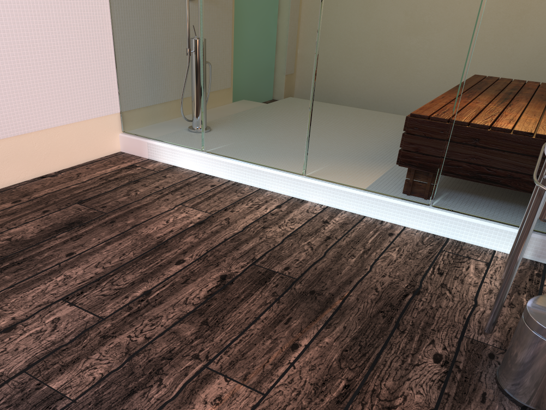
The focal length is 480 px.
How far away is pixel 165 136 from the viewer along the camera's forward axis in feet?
9.99

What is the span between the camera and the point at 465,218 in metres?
2.26

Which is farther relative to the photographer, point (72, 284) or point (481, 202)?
point (481, 202)

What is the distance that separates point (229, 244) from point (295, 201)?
24.3 inches

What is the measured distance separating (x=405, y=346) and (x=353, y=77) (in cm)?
129

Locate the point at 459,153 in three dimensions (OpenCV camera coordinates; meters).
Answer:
(0.84, -0.23, 2.18)

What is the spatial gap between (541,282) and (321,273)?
3.02 ft

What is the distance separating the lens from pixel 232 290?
6.00 feet

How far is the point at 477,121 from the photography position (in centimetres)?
209

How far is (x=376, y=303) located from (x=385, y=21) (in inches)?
48.3

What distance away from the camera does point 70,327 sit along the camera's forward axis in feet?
5.20

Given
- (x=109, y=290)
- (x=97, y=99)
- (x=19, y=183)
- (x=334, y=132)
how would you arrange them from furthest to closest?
(x=97, y=99) > (x=19, y=183) > (x=334, y=132) > (x=109, y=290)

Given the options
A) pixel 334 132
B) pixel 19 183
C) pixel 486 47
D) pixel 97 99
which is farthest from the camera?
pixel 97 99

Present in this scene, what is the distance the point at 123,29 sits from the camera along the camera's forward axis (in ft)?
9.54

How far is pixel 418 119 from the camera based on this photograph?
2.22m

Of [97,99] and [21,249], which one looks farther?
[97,99]

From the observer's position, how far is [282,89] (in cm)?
252

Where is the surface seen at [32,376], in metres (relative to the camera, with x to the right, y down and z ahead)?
(-0.70, 0.50, 1.38)

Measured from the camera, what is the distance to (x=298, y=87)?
2.47 metres

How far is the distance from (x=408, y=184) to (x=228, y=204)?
0.92 metres

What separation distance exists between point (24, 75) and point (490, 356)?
2518mm

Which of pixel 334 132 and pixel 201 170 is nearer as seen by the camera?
pixel 334 132

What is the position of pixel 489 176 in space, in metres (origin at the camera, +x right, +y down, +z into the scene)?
(0.96, -0.13, 2.15)
